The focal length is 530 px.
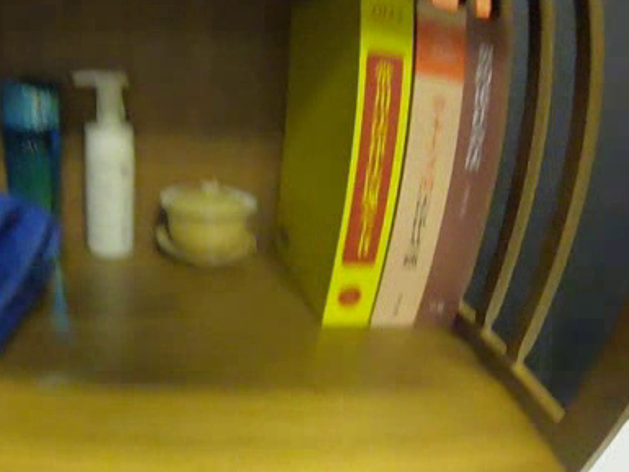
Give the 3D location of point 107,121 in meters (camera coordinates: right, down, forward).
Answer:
(-0.182, -0.124, 0.447)

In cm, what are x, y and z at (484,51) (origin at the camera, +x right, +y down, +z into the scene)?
(13.6, -15.1, 34.9)

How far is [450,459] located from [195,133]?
0.410m

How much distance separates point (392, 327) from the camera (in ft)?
1.414

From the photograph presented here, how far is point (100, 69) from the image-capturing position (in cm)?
46.7

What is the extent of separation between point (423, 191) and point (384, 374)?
0.150 meters

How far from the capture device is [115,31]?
1.488ft

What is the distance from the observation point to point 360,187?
0.374 meters

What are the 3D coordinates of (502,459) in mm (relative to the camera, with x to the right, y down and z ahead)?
(130, 147, 286)

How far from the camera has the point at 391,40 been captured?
1.096ft

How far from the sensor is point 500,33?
344 millimetres

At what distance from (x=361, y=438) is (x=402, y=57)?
276 millimetres

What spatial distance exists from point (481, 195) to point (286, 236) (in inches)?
8.11

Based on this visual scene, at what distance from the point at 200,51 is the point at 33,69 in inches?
6.62

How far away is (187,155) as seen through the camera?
0.525m

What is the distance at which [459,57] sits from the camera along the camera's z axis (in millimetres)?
347

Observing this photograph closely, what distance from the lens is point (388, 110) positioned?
1.159 ft
